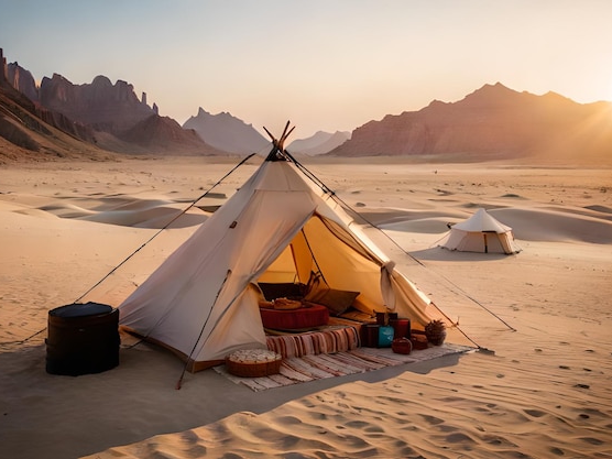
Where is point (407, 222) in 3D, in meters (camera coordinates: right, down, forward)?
(4.29, -0.28, 23.70)

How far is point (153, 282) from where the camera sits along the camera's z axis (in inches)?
315

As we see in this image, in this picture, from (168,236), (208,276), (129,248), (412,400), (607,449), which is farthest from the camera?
(168,236)

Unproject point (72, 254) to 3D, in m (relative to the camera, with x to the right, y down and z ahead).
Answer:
(-6.20, 0.67, 14.71)

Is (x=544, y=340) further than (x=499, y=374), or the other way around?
(x=544, y=340)

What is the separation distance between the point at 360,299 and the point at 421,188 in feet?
120

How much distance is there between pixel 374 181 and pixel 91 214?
33320 mm

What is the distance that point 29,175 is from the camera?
46487mm

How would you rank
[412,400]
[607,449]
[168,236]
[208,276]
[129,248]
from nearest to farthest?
[607,449]
[412,400]
[208,276]
[129,248]
[168,236]

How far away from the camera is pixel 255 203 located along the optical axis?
7.77 m

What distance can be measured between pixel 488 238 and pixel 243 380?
1243 cm

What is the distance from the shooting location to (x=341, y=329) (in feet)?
24.8

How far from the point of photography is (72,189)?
37414mm

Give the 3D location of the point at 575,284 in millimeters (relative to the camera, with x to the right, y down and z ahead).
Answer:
(5796, 1186, 12180)

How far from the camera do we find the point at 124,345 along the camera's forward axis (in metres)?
7.39

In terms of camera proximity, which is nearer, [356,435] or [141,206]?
[356,435]

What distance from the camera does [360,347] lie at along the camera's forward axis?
7657mm

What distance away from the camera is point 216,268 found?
7.20 metres

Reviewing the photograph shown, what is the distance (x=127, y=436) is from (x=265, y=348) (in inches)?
90.8

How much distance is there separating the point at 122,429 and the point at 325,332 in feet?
10.3

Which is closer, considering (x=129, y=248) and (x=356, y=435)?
(x=356, y=435)

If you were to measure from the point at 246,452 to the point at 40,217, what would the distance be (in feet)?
66.1

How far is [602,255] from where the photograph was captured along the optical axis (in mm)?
16708
